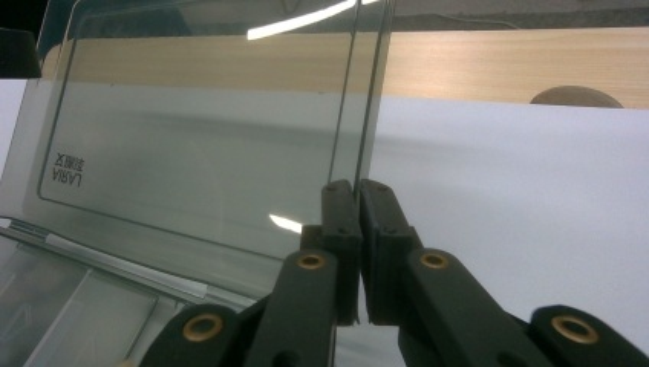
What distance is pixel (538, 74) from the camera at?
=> ~21.9 centimeters
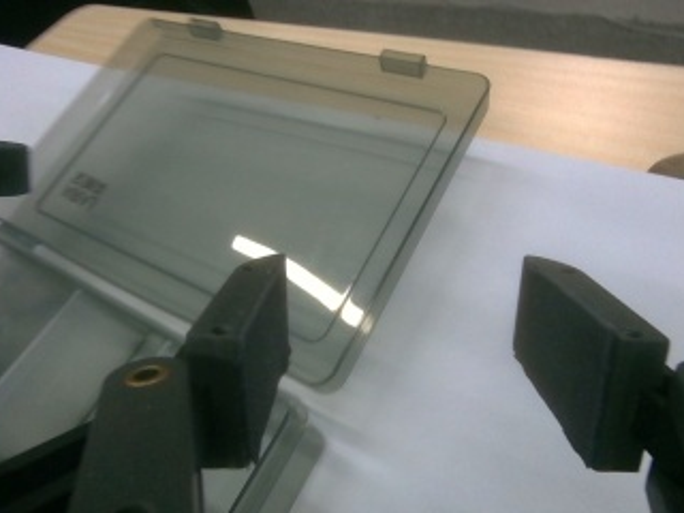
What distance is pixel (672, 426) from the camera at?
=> ~6.3 centimeters
